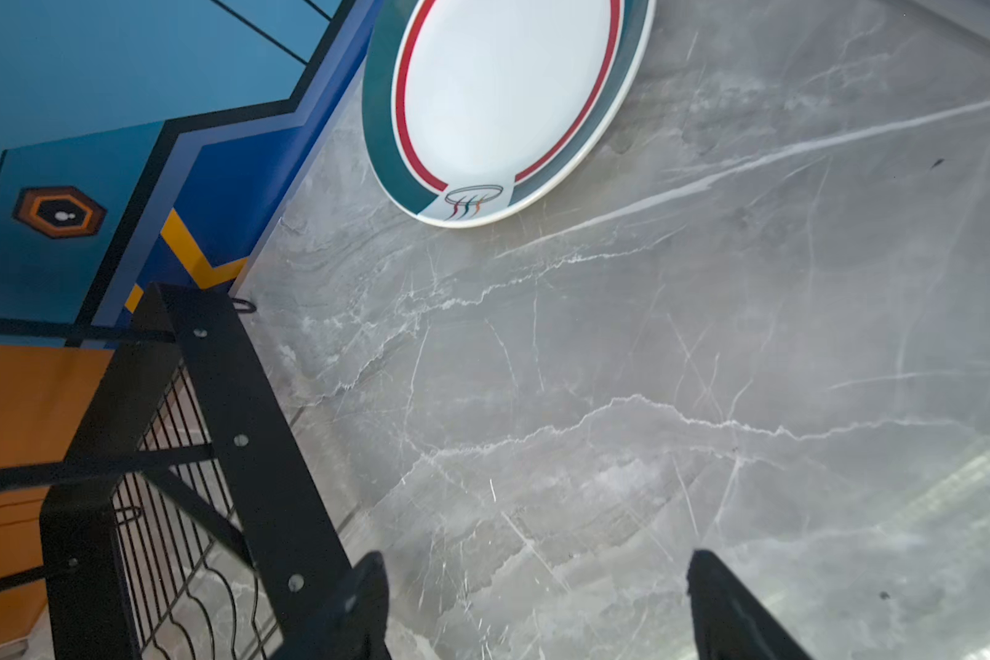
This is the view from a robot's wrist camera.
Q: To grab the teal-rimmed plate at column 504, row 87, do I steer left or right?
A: Left.
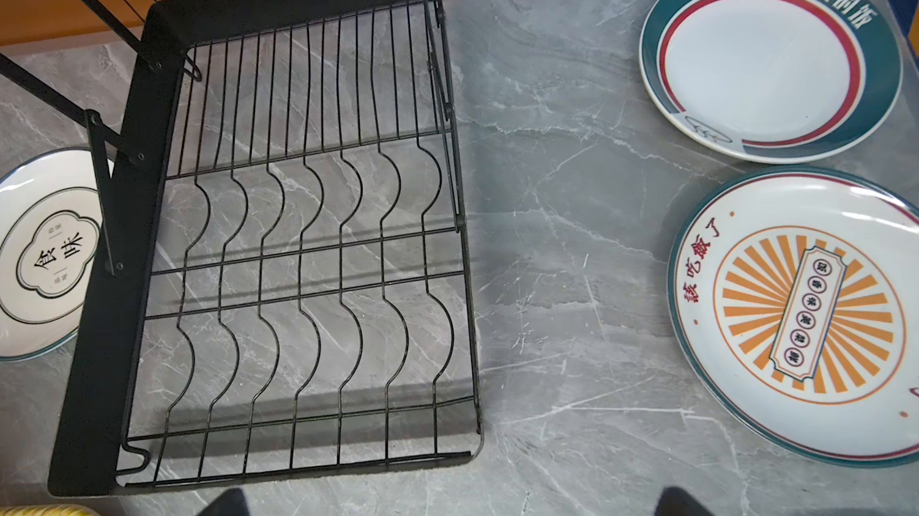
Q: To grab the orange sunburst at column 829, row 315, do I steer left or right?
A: Right.
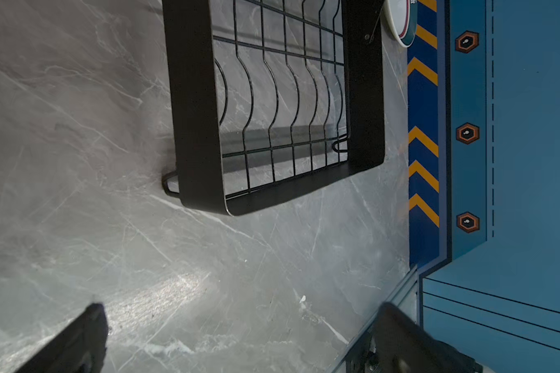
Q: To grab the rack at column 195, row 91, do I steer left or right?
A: Left.
